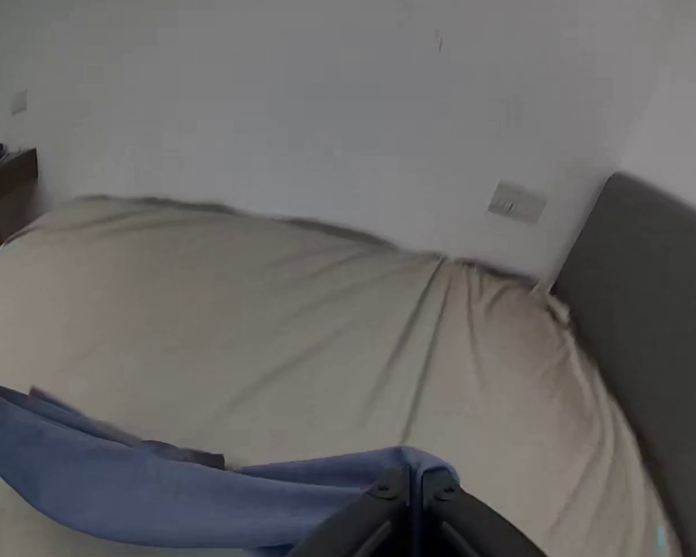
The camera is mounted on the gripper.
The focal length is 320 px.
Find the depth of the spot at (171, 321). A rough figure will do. 58cm
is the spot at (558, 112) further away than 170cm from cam nope
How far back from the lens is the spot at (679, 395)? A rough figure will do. 37cm
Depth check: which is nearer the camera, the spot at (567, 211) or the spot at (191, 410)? the spot at (191, 410)
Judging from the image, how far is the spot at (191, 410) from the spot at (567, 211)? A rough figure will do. 114cm
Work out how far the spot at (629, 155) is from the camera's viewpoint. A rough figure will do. 73cm
